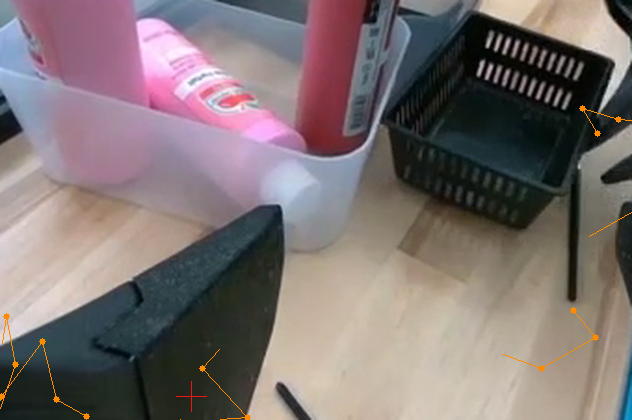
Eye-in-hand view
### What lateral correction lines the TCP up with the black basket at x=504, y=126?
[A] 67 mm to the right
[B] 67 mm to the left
[A] 67 mm to the right

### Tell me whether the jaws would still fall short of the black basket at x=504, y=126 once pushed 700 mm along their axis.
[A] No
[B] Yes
[A] No

